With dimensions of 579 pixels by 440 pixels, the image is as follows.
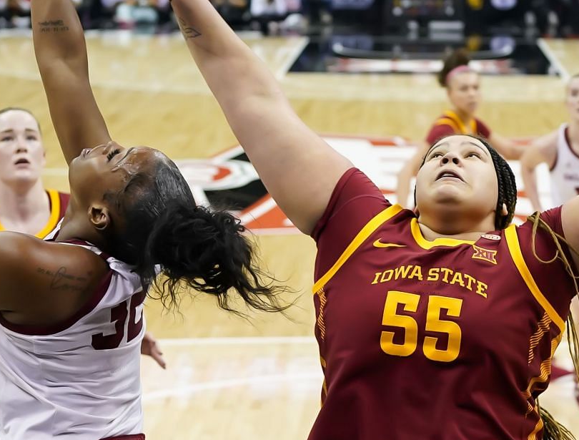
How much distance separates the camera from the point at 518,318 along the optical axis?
8.90 feet

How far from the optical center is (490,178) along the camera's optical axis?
2.95 meters

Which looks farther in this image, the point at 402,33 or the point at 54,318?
the point at 402,33

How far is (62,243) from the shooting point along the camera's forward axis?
10.1ft

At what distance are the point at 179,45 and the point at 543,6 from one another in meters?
6.20

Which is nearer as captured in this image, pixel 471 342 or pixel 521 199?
pixel 471 342

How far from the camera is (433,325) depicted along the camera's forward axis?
2693mm

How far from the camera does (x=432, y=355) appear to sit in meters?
2.69

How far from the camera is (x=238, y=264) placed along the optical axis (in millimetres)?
3078

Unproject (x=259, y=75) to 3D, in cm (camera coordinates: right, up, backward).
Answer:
(-6, 30, -308)

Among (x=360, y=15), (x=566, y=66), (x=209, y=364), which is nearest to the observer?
(x=209, y=364)

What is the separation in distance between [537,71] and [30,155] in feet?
49.5

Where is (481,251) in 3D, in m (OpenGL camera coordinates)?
(0.37, -0.06, -2.80)

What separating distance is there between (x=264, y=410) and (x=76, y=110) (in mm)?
3786

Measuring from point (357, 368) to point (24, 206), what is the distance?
2.25m

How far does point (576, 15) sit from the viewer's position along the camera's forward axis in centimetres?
2385

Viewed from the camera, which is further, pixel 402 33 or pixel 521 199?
pixel 402 33

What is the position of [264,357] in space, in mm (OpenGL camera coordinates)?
(-139, -755, -8012)

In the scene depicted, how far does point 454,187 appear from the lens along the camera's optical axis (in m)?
2.89

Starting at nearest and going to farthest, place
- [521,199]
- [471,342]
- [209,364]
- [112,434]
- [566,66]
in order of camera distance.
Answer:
1. [471,342]
2. [112,434]
3. [209,364]
4. [521,199]
5. [566,66]

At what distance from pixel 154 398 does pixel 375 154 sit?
19.9 ft

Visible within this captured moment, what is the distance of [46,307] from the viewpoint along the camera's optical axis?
301cm

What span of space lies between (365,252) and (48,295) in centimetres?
67
